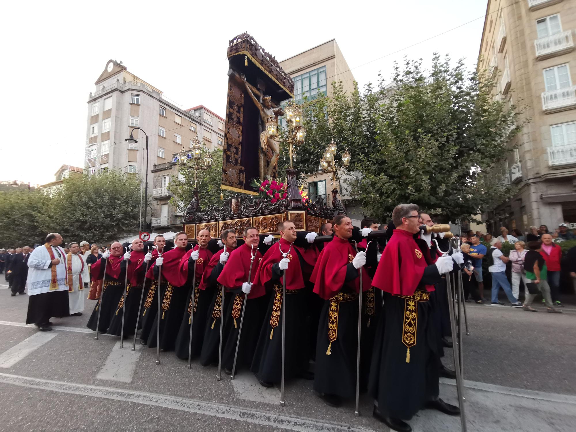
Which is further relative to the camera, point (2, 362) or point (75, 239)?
point (75, 239)

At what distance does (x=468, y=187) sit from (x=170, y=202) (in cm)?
1827

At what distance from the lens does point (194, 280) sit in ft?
15.4

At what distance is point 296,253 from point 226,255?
109 centimetres

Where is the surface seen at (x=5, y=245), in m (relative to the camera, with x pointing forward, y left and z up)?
(27.45, 25.77, -2.72)

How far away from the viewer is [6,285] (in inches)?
662

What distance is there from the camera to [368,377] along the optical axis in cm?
337

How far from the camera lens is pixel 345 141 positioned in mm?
15258

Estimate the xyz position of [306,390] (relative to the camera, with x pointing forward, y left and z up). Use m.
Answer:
(3.69, -0.22, -2.14)

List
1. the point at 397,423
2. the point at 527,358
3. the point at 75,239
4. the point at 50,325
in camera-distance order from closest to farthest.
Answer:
the point at 397,423, the point at 527,358, the point at 50,325, the point at 75,239

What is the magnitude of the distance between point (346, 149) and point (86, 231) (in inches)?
864

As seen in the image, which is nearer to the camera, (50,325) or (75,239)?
(50,325)

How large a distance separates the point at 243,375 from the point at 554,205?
17849 millimetres

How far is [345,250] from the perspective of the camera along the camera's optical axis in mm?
3639

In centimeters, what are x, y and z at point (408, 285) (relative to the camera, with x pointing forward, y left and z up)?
(287, -114, -66)

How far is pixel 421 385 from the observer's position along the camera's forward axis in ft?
9.20

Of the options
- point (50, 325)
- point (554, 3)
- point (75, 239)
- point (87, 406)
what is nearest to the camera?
point (87, 406)

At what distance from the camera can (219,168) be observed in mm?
19031

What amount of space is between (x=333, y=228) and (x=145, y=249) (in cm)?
454

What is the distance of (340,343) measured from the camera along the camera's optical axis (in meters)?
3.36

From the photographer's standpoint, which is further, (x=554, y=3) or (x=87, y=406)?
(x=554, y=3)

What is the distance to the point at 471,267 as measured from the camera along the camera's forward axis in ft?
17.0

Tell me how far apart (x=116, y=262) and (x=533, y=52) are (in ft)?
71.0
